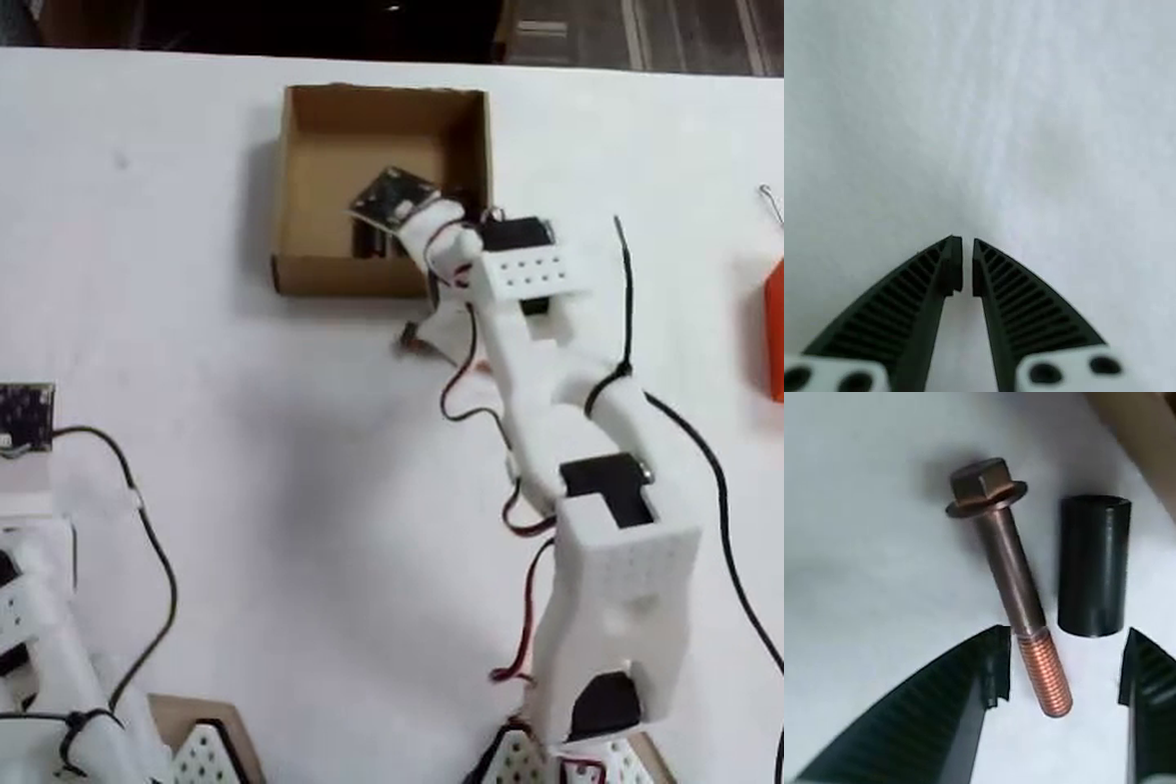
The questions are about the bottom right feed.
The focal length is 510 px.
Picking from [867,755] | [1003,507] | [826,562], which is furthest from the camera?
[826,562]

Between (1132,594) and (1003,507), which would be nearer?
(1003,507)

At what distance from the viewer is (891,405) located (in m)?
0.127

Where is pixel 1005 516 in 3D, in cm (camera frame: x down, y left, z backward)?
(-1.7, -0.6, -12.1)

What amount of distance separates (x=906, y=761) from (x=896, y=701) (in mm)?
18

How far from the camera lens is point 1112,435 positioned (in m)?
0.127

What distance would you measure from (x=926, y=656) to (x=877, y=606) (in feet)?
0.064

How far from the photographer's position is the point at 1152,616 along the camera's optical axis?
142 millimetres

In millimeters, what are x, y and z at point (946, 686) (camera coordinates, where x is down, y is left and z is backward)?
(21, 7, -112)

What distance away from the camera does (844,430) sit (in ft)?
0.425

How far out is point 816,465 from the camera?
0.132 m

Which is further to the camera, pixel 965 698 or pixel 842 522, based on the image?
pixel 842 522

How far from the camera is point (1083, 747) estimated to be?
0.156m

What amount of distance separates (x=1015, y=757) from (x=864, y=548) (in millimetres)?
76

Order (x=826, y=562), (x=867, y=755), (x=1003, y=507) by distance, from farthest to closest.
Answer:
(x=826, y=562)
(x=1003, y=507)
(x=867, y=755)

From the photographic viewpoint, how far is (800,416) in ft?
0.423

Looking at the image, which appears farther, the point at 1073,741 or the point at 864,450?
the point at 1073,741

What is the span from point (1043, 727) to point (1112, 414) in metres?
0.092

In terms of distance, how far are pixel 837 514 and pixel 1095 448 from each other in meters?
0.068

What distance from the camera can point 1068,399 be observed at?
0.125 meters

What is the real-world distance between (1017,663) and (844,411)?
80 millimetres

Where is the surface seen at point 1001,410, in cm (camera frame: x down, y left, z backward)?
(-4.4, -0.5, -12.7)

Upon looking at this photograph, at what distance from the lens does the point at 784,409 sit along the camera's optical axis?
129mm
